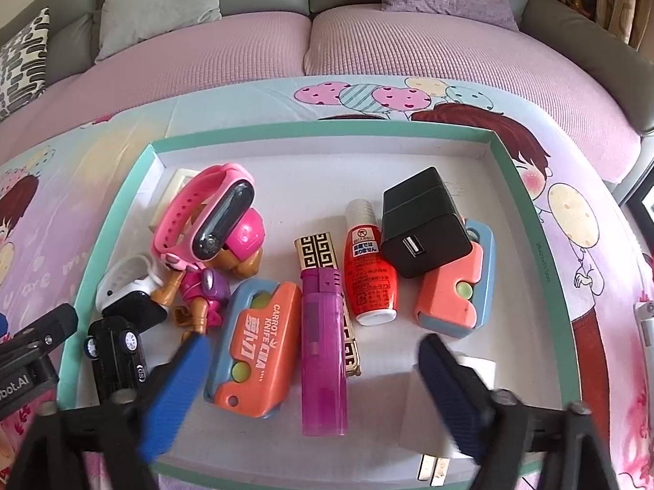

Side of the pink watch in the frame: left.
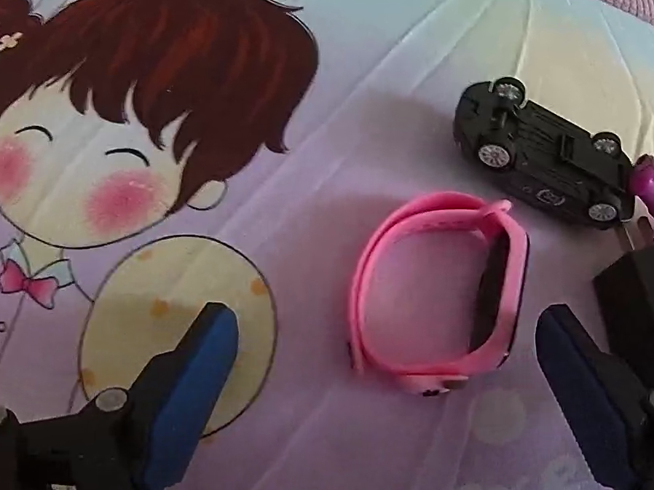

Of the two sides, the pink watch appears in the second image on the right.
